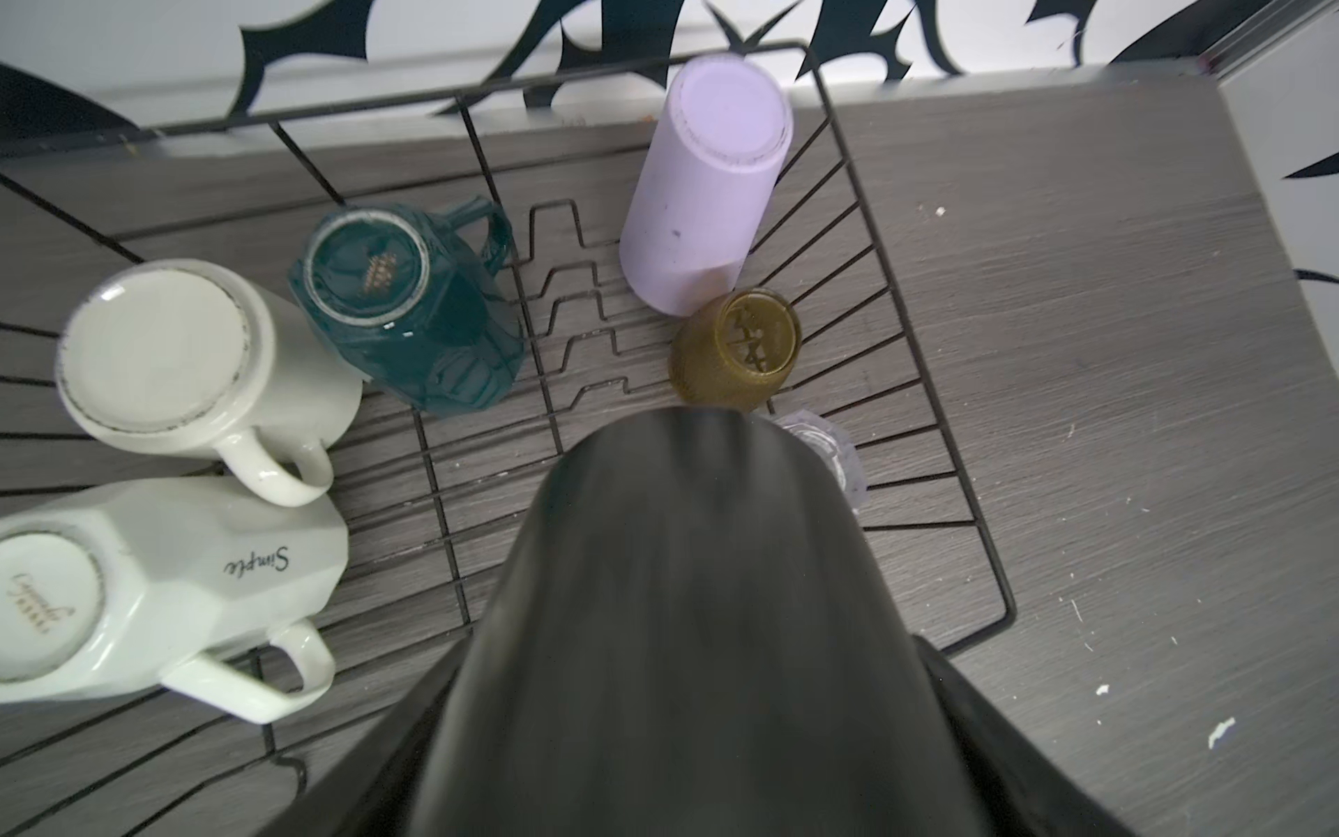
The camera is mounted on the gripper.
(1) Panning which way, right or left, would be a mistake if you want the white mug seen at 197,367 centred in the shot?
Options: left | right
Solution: right
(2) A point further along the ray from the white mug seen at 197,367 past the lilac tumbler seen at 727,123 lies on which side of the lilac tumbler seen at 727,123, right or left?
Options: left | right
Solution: right
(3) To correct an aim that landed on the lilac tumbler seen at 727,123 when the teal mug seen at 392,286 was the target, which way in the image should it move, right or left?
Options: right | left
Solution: left
